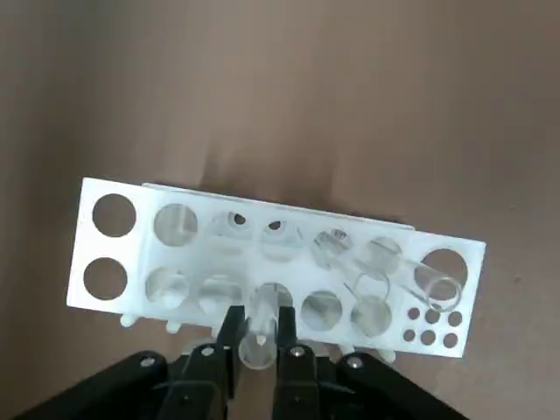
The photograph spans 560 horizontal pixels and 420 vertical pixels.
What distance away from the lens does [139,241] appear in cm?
17.1

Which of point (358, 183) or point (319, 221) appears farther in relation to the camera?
point (358, 183)

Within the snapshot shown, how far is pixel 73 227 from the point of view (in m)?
0.266

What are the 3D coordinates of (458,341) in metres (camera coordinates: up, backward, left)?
(-0.074, -0.196, -0.103)

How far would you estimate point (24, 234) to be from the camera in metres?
0.264

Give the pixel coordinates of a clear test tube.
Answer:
[258, 325]

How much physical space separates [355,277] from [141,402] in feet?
0.381

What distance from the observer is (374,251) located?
0.594 feet

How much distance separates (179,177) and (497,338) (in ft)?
1.006

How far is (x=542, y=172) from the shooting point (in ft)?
0.952

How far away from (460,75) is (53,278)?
0.370m

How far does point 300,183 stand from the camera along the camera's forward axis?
0.276 meters

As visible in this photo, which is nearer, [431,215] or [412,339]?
[412,339]

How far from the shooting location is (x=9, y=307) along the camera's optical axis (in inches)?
10.49

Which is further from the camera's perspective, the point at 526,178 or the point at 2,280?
the point at 526,178

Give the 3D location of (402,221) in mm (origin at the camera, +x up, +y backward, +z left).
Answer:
(-6, -285, -102)

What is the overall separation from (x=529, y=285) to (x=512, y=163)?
10.9cm

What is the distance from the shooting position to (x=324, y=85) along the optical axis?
27.2 cm
